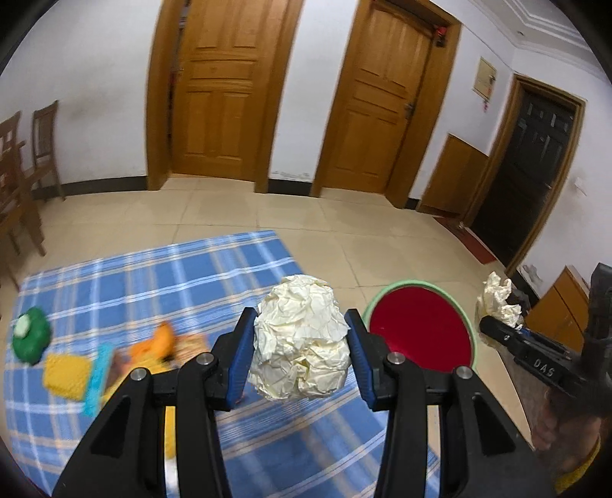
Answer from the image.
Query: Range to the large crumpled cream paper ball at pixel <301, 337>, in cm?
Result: 8.7 cm
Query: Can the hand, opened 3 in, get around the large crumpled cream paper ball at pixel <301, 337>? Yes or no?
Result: Yes
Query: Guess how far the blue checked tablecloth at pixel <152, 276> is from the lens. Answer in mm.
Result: 311 mm
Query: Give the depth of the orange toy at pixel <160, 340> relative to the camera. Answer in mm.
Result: 198 mm
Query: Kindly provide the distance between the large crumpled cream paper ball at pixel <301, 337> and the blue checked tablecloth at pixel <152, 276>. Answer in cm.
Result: 32.3 cm
